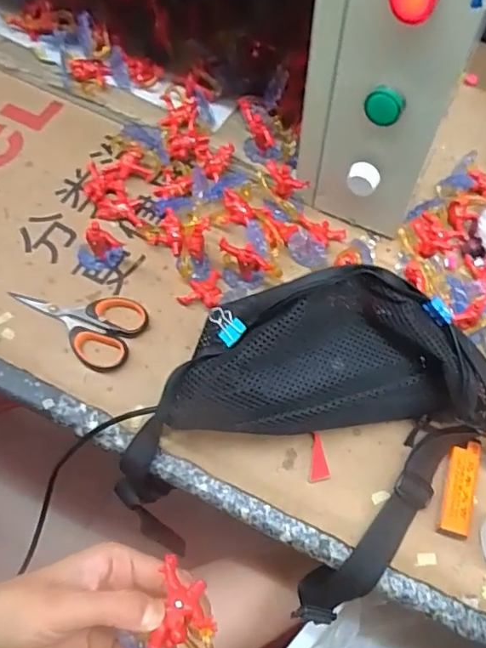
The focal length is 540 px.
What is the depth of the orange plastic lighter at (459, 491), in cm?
41.8
